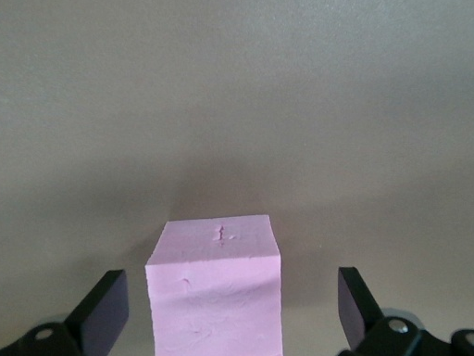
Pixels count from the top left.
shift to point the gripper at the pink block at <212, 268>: Left by 1 centimetre, up by 0 centimetres.
